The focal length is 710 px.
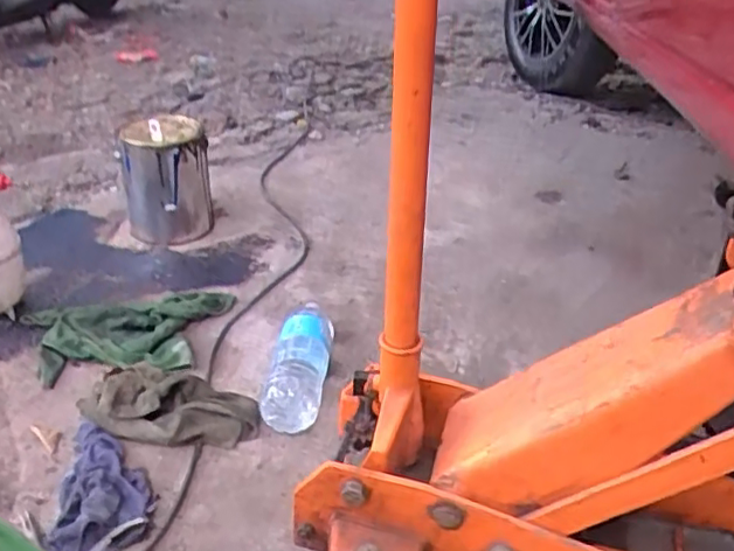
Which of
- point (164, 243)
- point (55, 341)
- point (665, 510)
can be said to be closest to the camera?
point (665, 510)

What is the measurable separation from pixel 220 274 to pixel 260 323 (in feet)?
0.658

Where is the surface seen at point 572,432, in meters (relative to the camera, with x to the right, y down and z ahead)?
(0.186, 0.143, 0.645)

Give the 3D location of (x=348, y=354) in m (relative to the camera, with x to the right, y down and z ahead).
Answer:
(-0.028, 0.124, 1.116)

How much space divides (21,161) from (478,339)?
4.410ft

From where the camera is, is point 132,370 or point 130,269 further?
point 130,269

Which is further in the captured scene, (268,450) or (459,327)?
(459,327)

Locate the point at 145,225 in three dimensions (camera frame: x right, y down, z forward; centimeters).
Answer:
(-42.7, -9.6, 137.1)

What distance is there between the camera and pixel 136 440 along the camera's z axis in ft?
3.004

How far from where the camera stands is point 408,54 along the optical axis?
565 mm

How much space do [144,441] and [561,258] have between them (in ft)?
2.658

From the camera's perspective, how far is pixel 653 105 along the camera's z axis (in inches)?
94.74

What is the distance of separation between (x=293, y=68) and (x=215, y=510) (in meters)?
2.020

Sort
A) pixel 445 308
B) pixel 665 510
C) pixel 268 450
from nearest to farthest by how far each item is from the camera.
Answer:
pixel 665 510, pixel 268 450, pixel 445 308

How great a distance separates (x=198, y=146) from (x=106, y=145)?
780 mm

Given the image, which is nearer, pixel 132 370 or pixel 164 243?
pixel 132 370

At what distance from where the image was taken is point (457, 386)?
0.829 m

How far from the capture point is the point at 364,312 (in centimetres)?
120.9

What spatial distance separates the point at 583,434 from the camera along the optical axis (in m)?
0.642

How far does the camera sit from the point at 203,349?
1.099 meters

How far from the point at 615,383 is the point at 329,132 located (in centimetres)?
150.1

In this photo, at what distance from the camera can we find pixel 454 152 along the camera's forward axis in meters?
1.760

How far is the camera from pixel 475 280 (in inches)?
52.22
